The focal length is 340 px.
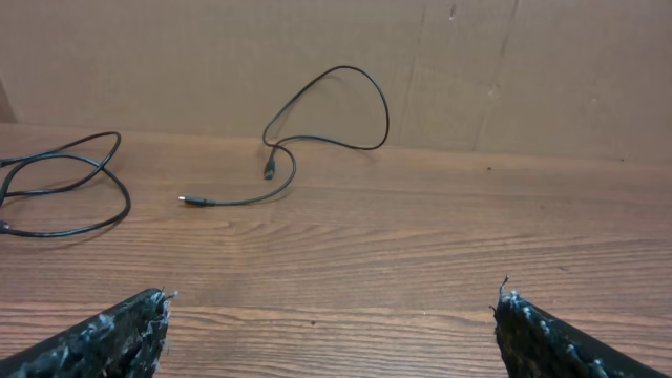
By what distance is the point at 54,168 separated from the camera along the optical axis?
0.46 metres

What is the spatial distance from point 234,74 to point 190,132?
0.444ft

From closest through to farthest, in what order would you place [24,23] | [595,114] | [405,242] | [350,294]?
[350,294] < [405,242] < [24,23] < [595,114]

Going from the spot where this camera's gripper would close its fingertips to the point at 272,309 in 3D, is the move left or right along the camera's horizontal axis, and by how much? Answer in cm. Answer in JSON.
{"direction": "left", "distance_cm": 5.5}

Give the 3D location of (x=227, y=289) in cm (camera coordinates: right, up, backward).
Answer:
(-10.0, -9.1, -31.1)

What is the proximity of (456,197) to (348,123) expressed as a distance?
0.766ft

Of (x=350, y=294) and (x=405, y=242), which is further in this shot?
(x=405, y=242)

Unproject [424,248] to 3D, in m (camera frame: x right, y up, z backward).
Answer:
(0.098, -0.066, -0.382)

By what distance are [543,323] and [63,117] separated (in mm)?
741

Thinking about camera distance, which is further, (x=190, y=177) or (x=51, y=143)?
(x=51, y=143)

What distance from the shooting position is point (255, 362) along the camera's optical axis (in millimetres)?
253

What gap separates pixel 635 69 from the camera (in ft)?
1.91

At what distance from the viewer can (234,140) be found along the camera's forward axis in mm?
593

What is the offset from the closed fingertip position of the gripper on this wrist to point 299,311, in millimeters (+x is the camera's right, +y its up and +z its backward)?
(-31, -72, -201)

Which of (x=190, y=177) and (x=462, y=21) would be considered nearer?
(x=190, y=177)

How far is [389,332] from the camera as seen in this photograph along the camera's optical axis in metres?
0.28

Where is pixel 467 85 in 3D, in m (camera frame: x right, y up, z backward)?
(0.225, 0.180, -0.586)

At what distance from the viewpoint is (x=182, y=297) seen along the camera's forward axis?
297mm

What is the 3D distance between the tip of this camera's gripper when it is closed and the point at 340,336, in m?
0.20

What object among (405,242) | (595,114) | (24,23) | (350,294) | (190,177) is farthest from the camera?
(595,114)

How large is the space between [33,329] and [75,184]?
22.7 centimetres

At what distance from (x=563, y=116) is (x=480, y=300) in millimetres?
471

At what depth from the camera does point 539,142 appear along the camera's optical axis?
0.64 meters

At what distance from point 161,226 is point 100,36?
0.36 m

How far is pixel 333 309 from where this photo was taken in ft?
0.99

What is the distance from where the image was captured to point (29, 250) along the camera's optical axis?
1.083ft

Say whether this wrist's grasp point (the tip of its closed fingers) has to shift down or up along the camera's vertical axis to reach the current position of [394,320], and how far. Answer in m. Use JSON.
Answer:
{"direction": "down", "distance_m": 0.080}
